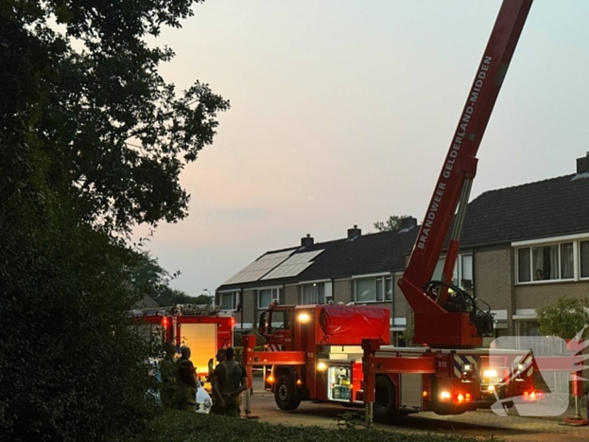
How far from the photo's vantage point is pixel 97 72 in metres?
16.0

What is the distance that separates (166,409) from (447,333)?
22.7ft

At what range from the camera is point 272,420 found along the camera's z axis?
681 inches

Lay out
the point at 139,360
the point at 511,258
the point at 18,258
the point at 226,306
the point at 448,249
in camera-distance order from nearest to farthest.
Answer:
the point at 18,258 → the point at 139,360 → the point at 448,249 → the point at 511,258 → the point at 226,306

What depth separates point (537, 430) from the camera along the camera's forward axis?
15871 millimetres

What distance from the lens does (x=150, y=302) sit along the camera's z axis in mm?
80124

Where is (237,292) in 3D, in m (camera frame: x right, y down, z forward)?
(-3.96, 5.02, 60.90)

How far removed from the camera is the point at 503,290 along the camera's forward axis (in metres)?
32.1

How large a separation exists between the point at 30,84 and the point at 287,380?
12345 mm

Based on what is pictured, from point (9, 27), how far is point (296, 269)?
46549 millimetres

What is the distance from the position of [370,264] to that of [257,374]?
1324cm

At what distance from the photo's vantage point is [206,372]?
79.2ft

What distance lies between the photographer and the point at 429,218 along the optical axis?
50.9 feet

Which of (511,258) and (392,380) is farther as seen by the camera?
(511,258)

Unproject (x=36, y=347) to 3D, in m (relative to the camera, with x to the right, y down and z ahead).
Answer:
(-1.93, 0.95, 6.56)

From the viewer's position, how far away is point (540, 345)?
25.1 metres

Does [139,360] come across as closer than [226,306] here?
Yes

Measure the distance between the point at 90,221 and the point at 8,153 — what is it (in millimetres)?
2426

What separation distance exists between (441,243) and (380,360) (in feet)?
8.19

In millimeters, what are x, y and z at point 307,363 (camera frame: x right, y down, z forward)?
(288, 3102, 18935)

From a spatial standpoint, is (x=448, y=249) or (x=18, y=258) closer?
(x=18, y=258)

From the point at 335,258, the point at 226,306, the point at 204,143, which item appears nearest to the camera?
the point at 204,143

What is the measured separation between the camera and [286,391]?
63.4ft
